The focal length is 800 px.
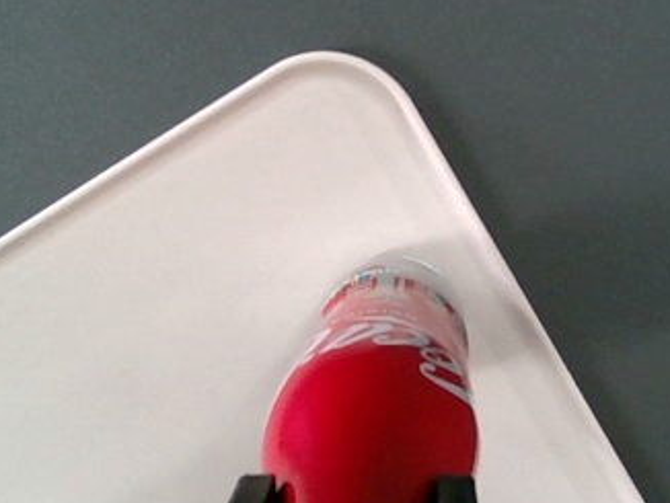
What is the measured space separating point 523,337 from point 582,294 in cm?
2.8

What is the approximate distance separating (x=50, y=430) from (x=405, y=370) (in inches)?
8.36

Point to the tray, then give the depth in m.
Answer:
(38, 393), 0.324 m

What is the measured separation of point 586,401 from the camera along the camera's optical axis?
0.992ft

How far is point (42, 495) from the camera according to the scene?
335 millimetres

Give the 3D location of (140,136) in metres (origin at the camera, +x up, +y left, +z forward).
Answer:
(0.042, 0.070, 0.296)

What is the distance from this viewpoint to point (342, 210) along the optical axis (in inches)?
11.56

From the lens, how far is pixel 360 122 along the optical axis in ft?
0.94

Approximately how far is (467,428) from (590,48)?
0.17 m

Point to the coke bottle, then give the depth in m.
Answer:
[362, 462], 0.138 m

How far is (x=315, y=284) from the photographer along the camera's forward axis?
11.86 inches

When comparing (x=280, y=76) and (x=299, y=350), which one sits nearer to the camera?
(x=280, y=76)

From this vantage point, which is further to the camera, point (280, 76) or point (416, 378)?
point (280, 76)

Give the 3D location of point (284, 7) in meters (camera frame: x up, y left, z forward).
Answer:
(0.086, 0.017, 0.280)

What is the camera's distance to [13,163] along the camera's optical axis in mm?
303

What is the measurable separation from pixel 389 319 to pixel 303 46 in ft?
0.42

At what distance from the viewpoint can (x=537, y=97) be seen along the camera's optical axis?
0.28 metres

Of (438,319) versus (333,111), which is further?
(333,111)

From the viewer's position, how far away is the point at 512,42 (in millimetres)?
275
